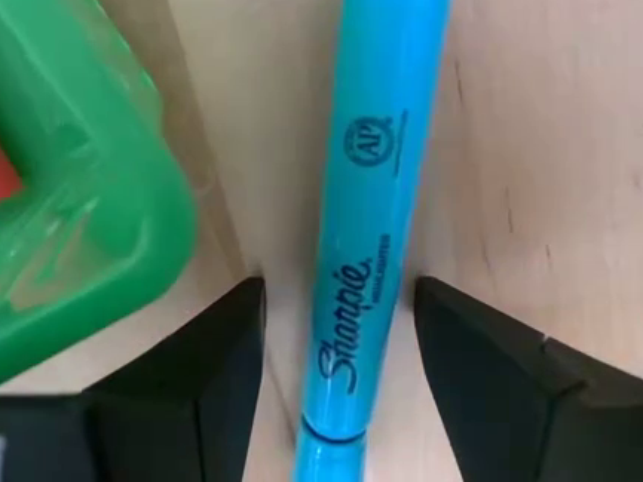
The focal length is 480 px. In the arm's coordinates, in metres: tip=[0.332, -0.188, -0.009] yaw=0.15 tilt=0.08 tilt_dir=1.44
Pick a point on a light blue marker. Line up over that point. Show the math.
Light blue marker: pixel (369, 230)
Where the gripper would land: (344, 302)
Gap right in the image ~ 0.002 m
Gap up in the image ~ 0.022 m
Image right, in the arm's axes = (cos(yaw), sin(yaw)) = (cos(0.15), sin(0.15)) = (0.989, 0.149)
Image up, in the arm's axes = (-sin(yaw), cos(yaw)) = (-0.149, 0.989)
Move = gap right * image right + gap up * image up = 0.002 * (0.989, 0.149) + 0.022 * (-0.149, 0.989) = (-0.001, 0.022) m
Goal = tip + move = (0.332, -0.188) + (-0.001, 0.022) = (0.331, -0.166) m
Distance to move = sqrt((-0.001)**2 + 0.022**2) = 0.022 m
Lined up already (within 0.02 m)? 0.022 >= 0.02, so no
